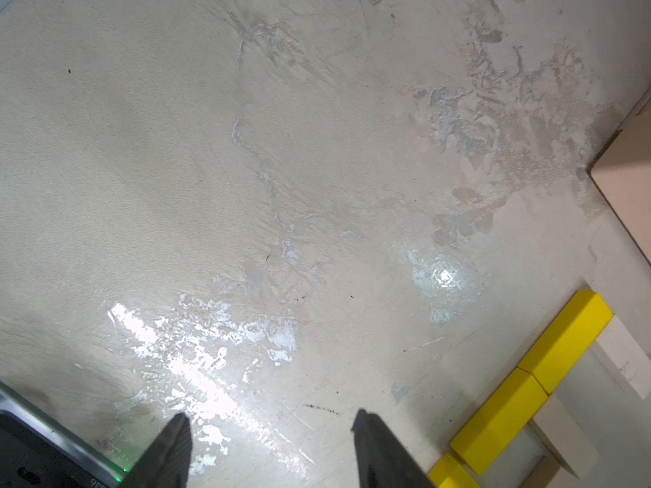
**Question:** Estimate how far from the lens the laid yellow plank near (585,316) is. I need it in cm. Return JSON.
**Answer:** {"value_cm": 26.3}

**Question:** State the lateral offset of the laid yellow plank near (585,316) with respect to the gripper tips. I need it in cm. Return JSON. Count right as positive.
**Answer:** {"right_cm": 26.6}

